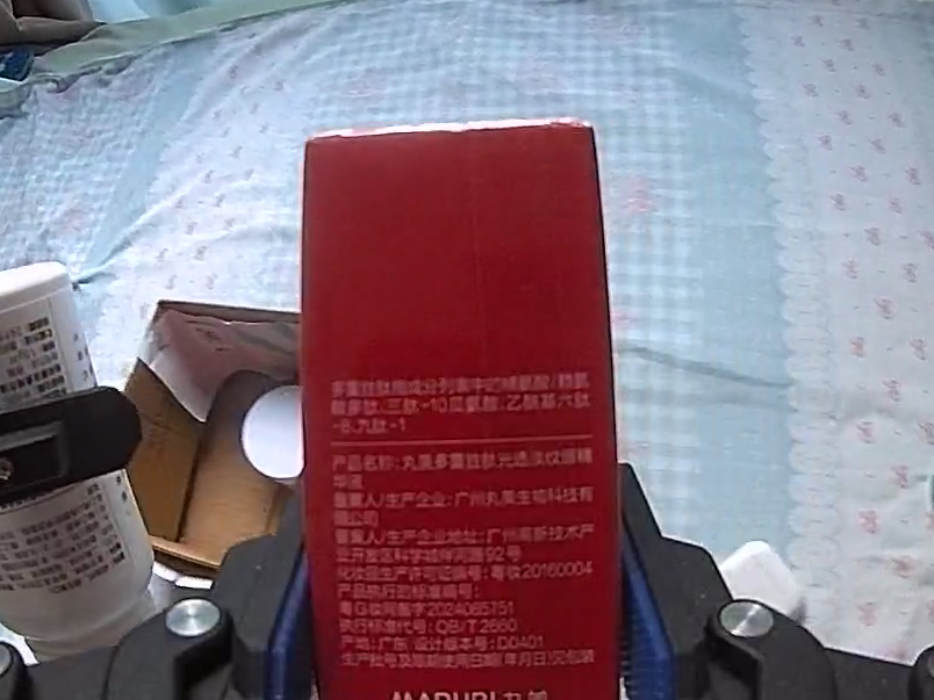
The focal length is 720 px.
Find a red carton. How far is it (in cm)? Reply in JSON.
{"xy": [458, 399], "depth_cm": 8.9}
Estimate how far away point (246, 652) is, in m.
0.073
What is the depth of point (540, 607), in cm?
8.4
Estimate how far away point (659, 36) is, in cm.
61.2
